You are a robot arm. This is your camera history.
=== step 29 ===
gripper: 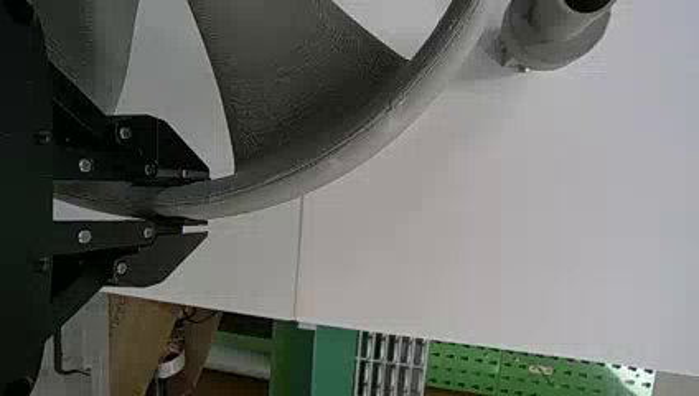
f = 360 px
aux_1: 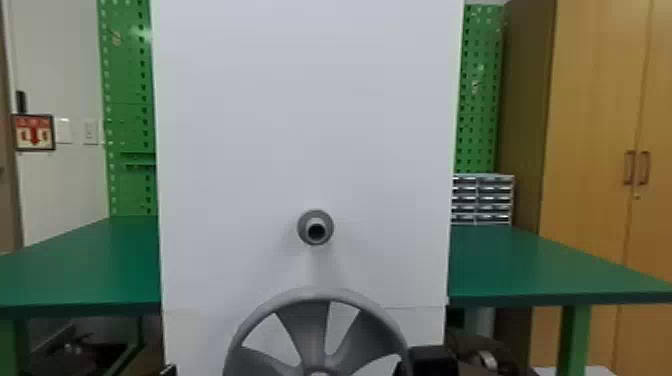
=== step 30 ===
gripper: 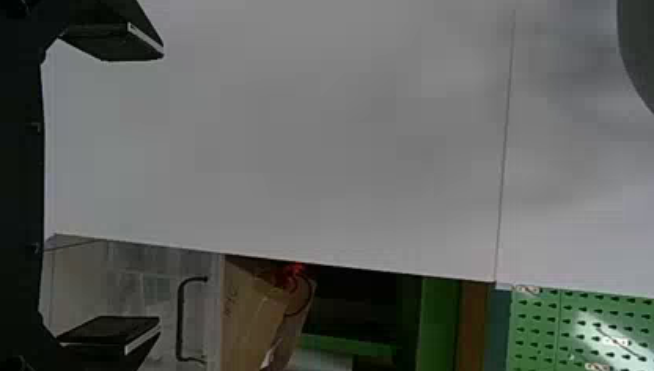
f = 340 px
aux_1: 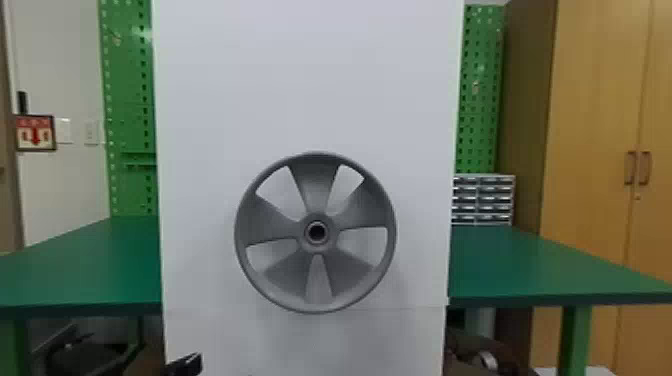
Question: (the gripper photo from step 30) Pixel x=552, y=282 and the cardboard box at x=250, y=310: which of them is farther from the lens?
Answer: The cardboard box at x=250, y=310

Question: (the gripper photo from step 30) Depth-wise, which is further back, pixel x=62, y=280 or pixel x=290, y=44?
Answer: Pixel x=62, y=280

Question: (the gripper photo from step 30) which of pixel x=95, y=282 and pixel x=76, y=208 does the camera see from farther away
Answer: Pixel x=95, y=282

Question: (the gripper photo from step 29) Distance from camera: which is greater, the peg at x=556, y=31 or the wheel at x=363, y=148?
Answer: The peg

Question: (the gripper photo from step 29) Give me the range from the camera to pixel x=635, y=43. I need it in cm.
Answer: Approx. 31.6 cm

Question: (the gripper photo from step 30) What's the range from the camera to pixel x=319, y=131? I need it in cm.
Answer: Approx. 44.9 cm

